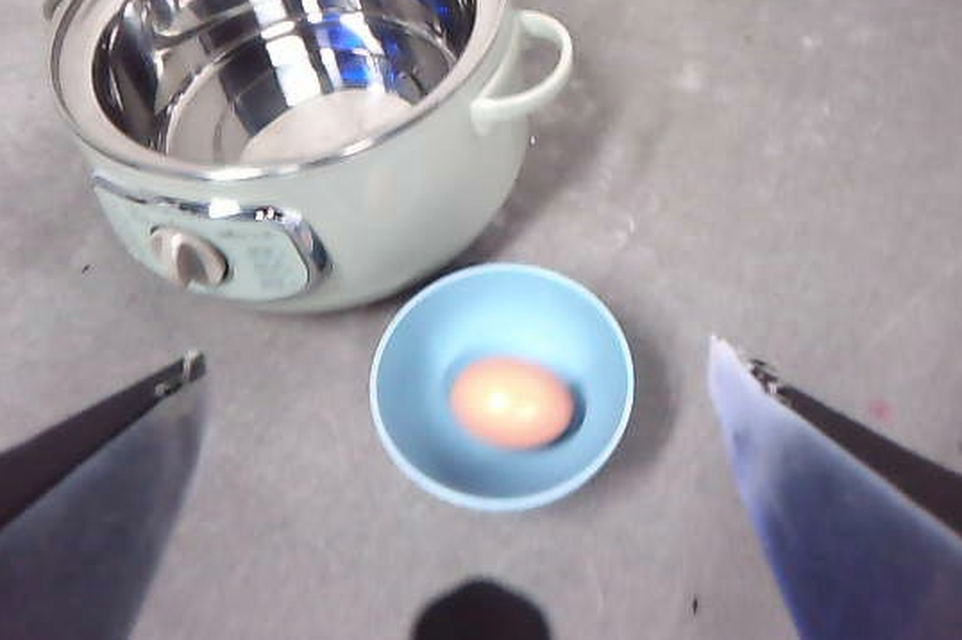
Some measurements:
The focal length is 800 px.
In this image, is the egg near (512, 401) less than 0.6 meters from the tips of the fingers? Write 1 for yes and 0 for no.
1

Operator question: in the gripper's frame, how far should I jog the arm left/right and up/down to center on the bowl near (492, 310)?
right 0.013 meters, down 0.120 meters

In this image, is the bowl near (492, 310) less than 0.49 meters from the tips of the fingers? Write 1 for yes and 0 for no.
1

